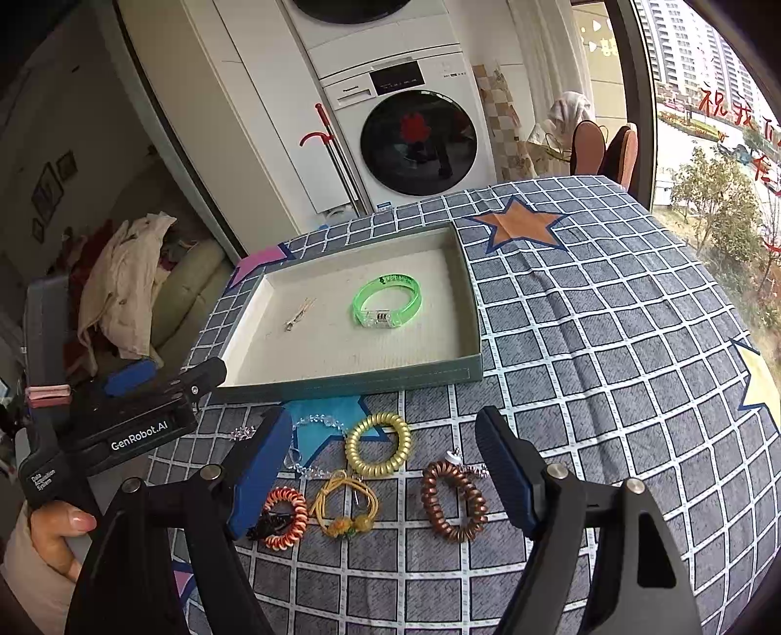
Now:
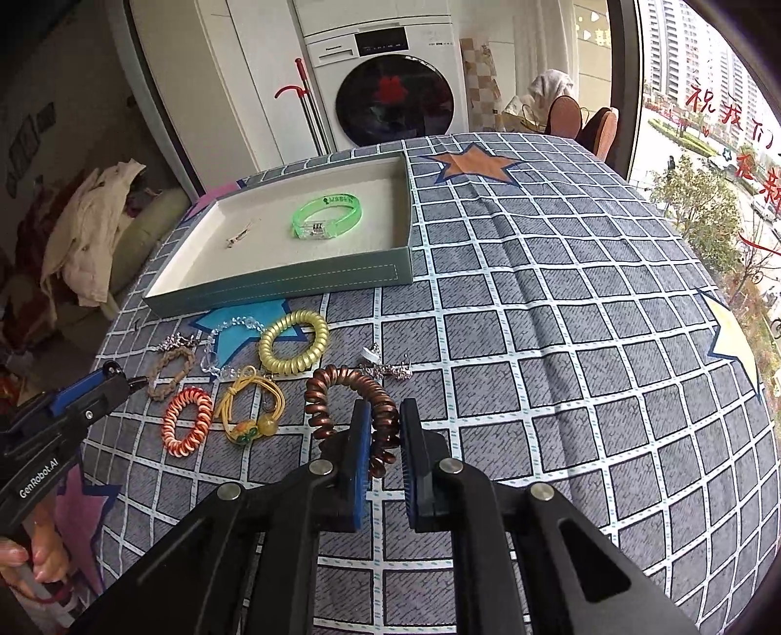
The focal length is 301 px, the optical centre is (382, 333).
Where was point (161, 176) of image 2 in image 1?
[193, 228]
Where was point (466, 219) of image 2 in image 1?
[523, 299]
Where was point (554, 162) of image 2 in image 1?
[592, 211]
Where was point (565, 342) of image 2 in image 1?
[617, 427]
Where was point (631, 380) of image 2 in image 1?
[671, 452]
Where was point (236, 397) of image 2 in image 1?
[328, 496]
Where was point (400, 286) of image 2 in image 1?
[471, 383]
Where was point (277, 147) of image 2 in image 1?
[308, 197]
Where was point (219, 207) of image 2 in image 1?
[269, 281]
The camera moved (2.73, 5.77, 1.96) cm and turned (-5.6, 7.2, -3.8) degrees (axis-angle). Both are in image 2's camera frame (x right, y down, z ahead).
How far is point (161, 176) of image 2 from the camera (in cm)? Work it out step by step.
Match in image 1: (193, 228)
Lens distortion: too large to triangulate
Depth ≈ 92.1 cm
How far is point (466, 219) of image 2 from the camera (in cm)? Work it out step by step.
Match in image 1: (523, 299)
Lens distortion: too large to triangulate
Depth ≈ 27.1 cm
